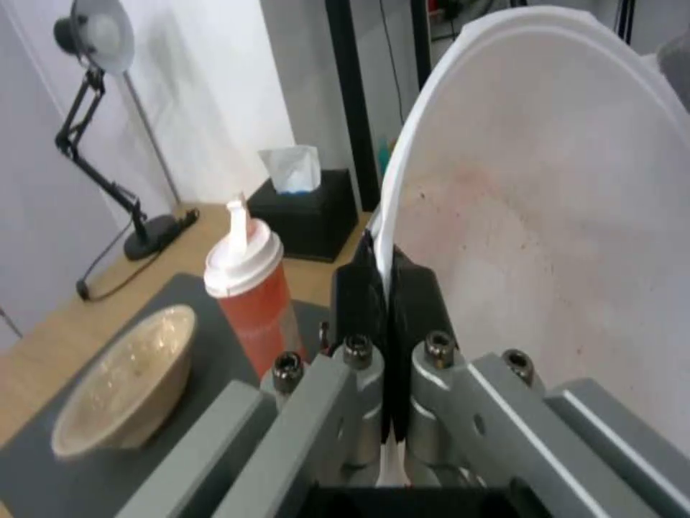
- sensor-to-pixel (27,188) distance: 1.117 meters
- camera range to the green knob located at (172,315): not in the image
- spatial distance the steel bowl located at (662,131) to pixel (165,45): not in view
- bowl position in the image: (547,202)
